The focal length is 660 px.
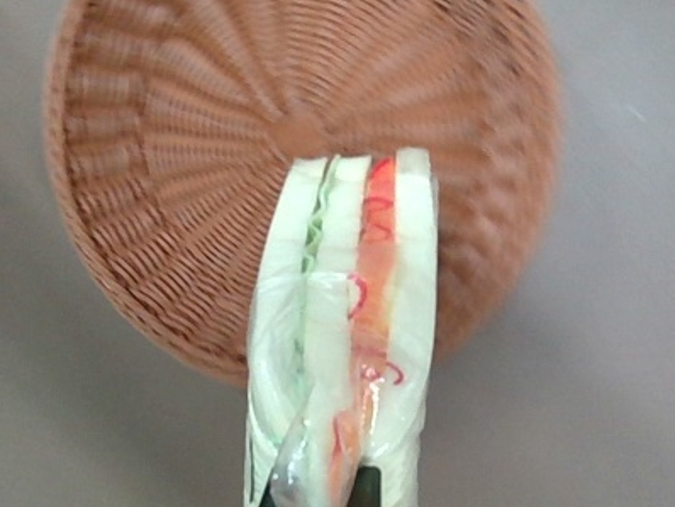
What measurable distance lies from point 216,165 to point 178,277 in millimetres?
75

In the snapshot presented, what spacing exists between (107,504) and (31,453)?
0.232ft

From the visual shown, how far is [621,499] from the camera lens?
0.41 metres

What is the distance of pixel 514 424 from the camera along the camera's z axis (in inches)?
16.33

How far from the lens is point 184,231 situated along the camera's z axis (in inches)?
17.10

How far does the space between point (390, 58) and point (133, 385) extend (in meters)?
0.29

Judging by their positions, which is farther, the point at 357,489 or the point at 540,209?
the point at 540,209

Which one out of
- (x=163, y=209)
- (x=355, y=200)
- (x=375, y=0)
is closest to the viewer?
(x=355, y=200)

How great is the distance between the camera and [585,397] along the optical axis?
40.1cm

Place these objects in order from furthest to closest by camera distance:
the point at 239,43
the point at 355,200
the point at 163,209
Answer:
1. the point at 163,209
2. the point at 239,43
3. the point at 355,200

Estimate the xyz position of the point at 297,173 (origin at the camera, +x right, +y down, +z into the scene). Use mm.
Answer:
(-13, -26, 218)

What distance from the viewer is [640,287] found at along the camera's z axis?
0.38 m

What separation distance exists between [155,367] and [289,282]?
0.33m

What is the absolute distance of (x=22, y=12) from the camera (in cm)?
45.2

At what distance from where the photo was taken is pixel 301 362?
15.5cm

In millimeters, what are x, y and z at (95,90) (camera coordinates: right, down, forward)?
(-145, -98, 411)

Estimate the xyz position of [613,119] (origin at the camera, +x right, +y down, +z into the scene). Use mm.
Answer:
(159, -77, 374)

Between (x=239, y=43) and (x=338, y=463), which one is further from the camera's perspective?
(x=239, y=43)

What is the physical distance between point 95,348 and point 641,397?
1.225ft

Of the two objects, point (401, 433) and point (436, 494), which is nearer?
point (401, 433)

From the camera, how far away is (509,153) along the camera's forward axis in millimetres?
360

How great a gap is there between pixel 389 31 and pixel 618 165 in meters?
0.15

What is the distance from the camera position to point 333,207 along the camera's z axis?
0.20m
